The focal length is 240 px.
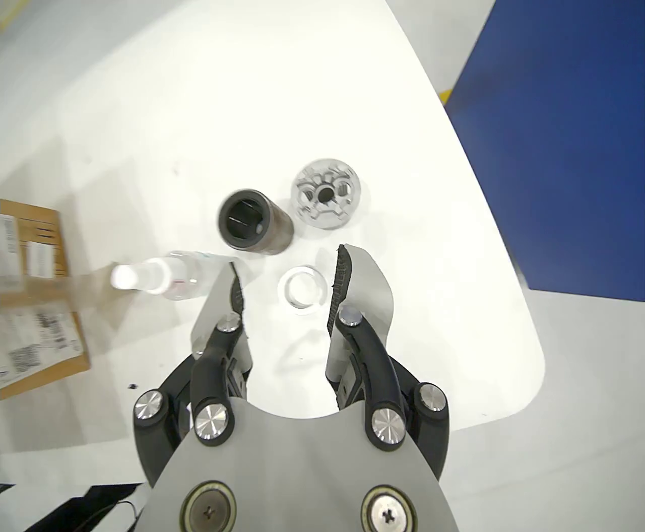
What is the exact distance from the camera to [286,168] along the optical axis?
0.27 meters

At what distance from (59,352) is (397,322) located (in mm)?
401

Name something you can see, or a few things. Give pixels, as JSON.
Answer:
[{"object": "ring", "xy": [302, 291]}]

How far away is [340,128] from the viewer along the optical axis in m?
0.26

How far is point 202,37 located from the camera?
296 mm

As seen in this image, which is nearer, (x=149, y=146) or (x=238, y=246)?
(x=238, y=246)

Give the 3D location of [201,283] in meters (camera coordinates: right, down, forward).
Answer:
(-0.087, 0.019, 0.190)

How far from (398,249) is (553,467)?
1146 mm

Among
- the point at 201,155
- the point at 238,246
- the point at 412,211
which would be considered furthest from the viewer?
the point at 201,155

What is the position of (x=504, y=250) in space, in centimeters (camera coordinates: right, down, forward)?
(18.1, -0.9, 21.7)

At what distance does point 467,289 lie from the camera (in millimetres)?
224

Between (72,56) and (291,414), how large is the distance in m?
0.63

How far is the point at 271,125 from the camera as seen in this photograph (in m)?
0.27

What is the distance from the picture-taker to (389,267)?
0.24 m

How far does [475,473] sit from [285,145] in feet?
3.85

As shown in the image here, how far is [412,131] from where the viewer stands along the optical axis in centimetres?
24.0

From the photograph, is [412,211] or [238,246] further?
[412,211]

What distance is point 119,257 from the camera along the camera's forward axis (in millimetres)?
306
